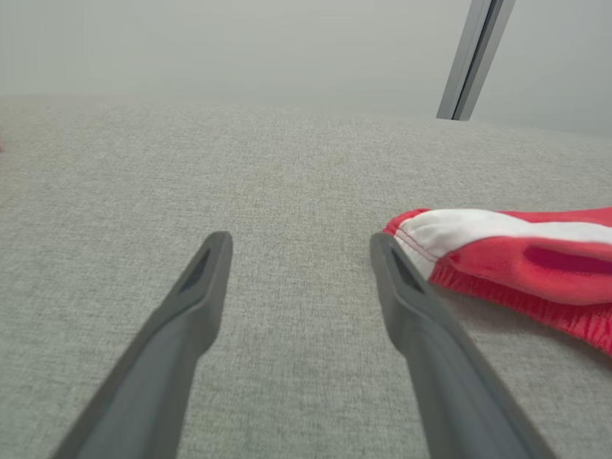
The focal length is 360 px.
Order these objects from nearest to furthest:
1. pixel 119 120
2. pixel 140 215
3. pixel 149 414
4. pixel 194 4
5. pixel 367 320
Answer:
pixel 149 414 < pixel 367 320 < pixel 140 215 < pixel 119 120 < pixel 194 4

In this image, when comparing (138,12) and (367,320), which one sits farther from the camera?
(138,12)

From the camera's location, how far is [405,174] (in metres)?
0.256

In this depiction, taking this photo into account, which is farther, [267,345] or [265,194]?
[265,194]

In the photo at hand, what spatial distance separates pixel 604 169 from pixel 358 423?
0.970 ft

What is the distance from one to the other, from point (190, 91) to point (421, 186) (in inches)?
21.66

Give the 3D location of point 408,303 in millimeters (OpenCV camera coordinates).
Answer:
(22, 16, 77)

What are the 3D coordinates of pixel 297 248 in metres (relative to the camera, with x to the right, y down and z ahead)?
(-0.005, 0.010, 0.194)

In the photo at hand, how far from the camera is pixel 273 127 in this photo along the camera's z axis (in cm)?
30.8

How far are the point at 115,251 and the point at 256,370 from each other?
0.100 meters

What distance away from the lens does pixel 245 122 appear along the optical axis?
12.43 inches

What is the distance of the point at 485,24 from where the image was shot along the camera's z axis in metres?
0.561

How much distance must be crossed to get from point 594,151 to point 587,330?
247 millimetres

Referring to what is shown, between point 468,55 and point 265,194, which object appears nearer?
point 265,194

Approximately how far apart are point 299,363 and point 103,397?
0.310 ft

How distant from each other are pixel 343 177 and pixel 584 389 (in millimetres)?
171

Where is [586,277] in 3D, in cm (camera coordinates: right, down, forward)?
(10.8, 1.9, 13.5)

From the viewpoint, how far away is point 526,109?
2.074ft

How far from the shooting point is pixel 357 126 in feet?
1.053

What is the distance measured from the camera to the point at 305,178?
245 millimetres

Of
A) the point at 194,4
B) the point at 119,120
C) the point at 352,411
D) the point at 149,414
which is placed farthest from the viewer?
the point at 194,4

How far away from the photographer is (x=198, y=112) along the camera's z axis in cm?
32.8

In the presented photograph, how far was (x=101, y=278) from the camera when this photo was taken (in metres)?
0.174
